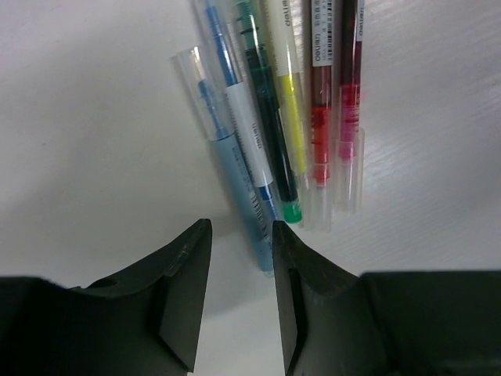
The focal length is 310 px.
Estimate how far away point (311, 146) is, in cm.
14.7
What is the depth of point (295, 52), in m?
0.129
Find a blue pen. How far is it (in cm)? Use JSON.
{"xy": [214, 27], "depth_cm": 12.4}
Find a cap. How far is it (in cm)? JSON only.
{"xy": [348, 160], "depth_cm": 15.2}
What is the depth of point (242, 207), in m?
0.152
